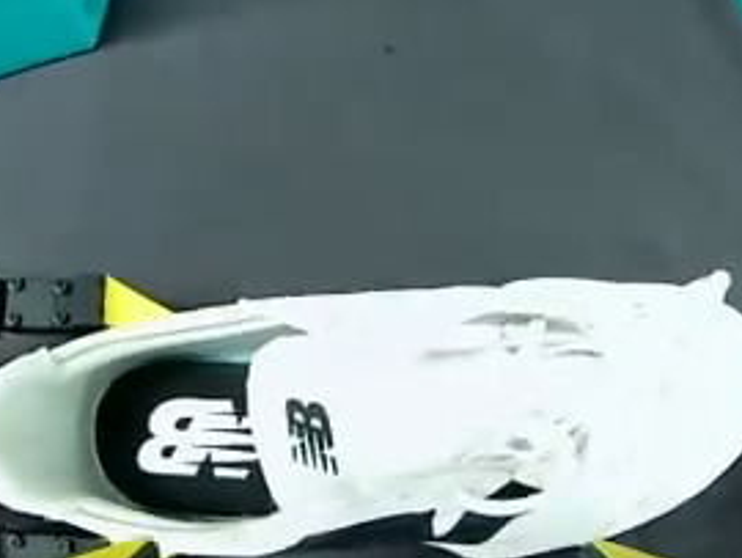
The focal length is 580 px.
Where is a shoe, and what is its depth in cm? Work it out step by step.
Location: (529, 416)
Endpoints: (358, 296), (374, 521)
Size in pixels = sqrt((374 - 358)^2 + (521 - 296)^2) = 226 px
Real size ≈ 6.4 cm
Depth = focal length * real size / size in pixels = 580 * 6.4 / 226 = 16.4 cm
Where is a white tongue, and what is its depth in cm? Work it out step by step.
Location: (350, 419)
Endpoints: (251, 429), (478, 389)
Size in pixels = sqrt((478 - 251)^2 + (429 - 389)^2) = 230 px
Real size ≈ 6.4 cm
Depth = focal length * real size / size in pixels = 580 * 6.4 / 230 = 16.1 cm
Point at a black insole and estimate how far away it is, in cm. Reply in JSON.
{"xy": [174, 430], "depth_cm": 20.9}
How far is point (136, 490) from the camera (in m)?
0.206
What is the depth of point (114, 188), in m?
0.270
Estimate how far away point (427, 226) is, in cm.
25.7
